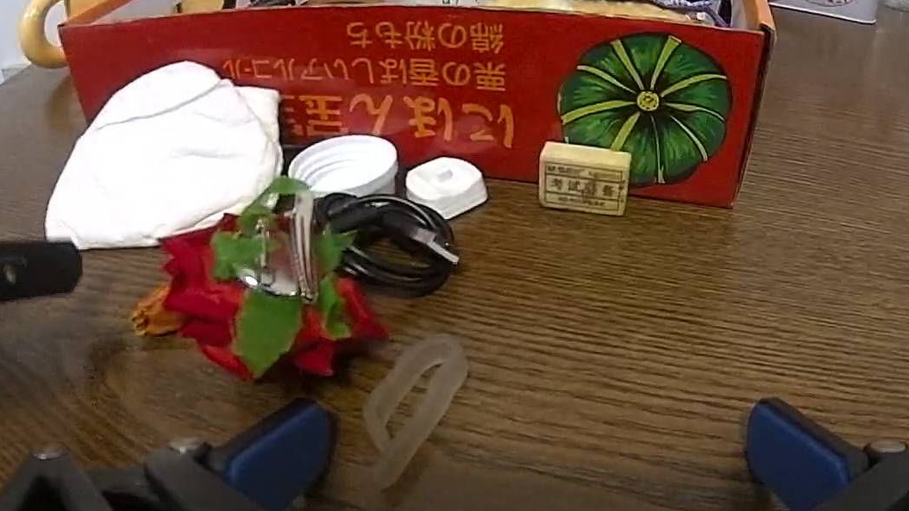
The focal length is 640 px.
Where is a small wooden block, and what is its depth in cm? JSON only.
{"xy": [585, 180], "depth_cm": 22.3}
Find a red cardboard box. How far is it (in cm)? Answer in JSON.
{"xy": [475, 83], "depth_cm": 22.1}
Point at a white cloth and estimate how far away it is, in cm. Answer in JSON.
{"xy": [183, 145], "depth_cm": 22.3}
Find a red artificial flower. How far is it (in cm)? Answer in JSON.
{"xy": [206, 301], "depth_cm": 14.0}
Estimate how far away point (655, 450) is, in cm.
15.3
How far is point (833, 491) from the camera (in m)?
0.095
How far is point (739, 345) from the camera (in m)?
0.181
